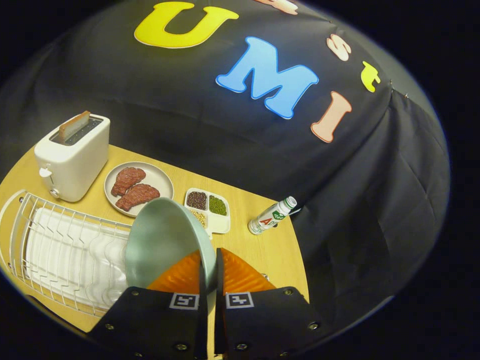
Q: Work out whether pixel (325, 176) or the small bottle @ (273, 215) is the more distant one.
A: Pixel (325, 176).
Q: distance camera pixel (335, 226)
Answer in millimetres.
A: About 820 mm.
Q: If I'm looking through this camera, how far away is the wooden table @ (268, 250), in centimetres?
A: About 51.7 cm.
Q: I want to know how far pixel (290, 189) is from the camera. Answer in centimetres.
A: About 92.7 cm.
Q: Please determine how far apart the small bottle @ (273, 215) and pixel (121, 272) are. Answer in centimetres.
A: About 43.7 cm.
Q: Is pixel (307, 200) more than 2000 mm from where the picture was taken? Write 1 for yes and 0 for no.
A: 0
